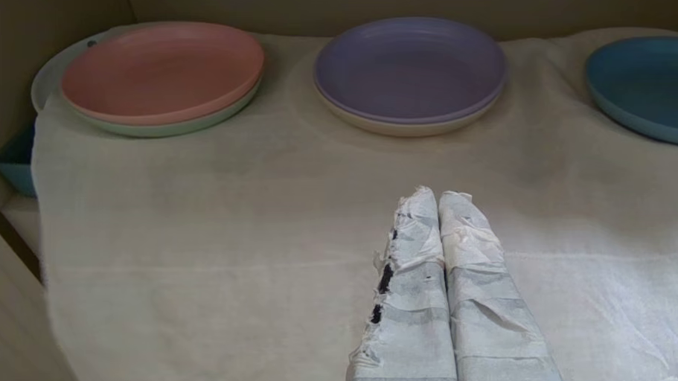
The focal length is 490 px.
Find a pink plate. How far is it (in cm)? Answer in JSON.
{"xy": [169, 72], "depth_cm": 48.7}
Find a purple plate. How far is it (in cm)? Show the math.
Position in the image: (411, 70)
Endpoints: (315, 70), (507, 70)
Size in pixels = 507 − 315 = 192 px
Real size ≈ 18.7 cm
Depth = focal length × real size ÷ size in pixels = 490 × 18.7 ÷ 192 = 47.7 cm
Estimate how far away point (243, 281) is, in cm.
38.7
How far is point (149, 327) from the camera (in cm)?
39.8
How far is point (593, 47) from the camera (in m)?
0.534
